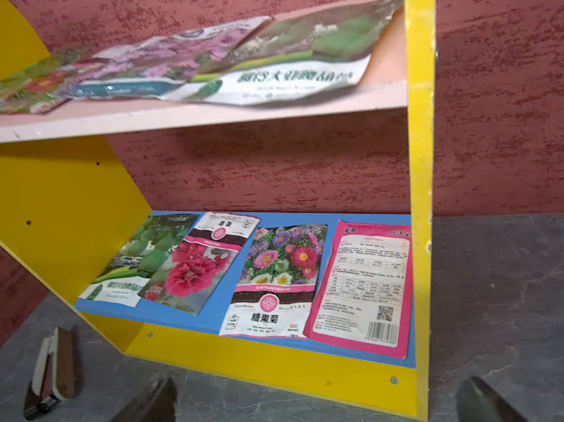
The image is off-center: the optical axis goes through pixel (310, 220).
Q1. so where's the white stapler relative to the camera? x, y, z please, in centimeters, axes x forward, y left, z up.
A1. (53.5, 42.3, -24.7)

